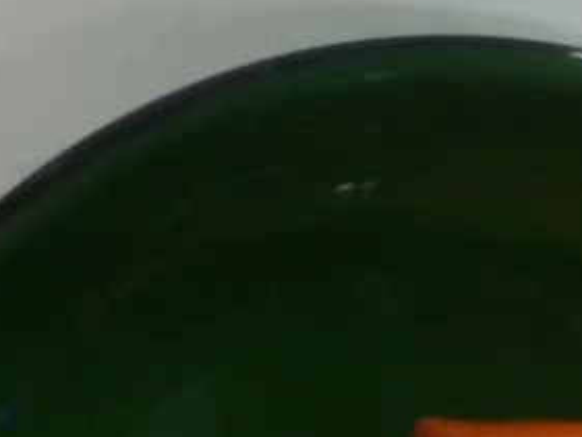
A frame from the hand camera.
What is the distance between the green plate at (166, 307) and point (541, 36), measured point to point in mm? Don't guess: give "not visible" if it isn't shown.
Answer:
96
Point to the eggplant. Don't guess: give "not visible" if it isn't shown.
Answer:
not visible
